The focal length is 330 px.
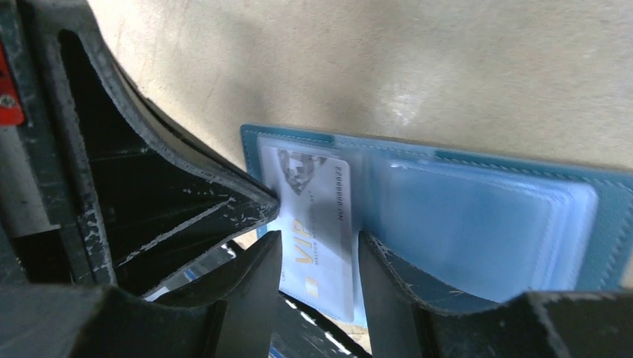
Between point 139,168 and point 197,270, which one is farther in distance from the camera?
point 197,270

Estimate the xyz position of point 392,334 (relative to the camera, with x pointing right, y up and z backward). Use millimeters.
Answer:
(16, -34, -72)

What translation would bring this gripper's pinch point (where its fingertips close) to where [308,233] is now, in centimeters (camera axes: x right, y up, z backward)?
(-0.5, 0.2, -1.2)

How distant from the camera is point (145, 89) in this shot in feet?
0.680

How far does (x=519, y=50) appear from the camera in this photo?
0.307 ft

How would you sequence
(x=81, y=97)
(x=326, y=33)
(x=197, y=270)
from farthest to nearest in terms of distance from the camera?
(x=197, y=270), (x=326, y=33), (x=81, y=97)

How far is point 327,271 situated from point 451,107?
0.097 meters

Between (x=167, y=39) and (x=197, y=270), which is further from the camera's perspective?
(x=197, y=270)

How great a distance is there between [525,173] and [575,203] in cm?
1.6

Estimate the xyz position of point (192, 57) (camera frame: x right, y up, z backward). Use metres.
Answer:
(-0.069, 0.067, -0.171)

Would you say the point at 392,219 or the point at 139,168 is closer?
the point at 139,168

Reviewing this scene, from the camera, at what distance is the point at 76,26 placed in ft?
0.206

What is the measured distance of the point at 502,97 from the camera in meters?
0.101

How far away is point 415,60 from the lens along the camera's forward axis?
0.111m

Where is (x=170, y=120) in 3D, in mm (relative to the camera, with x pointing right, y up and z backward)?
(-57, 24, -121)

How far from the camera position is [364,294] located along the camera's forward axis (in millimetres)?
118

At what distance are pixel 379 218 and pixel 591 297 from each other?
0.340 ft

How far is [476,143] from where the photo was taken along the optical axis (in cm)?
11.0

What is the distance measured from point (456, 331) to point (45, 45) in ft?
0.286

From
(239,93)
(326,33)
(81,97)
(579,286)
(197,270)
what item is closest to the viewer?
(81,97)

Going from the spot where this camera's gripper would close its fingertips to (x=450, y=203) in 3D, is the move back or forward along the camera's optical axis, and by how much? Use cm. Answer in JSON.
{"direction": "back", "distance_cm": 3.2}

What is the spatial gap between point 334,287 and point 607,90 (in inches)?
5.15

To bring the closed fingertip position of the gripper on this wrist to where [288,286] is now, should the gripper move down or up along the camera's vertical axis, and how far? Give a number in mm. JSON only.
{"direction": "down", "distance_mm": 33}

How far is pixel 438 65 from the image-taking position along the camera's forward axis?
10.7 centimetres

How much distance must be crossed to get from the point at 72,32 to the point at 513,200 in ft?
0.408

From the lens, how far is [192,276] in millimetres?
264

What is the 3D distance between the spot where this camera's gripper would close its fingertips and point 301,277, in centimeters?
3.8
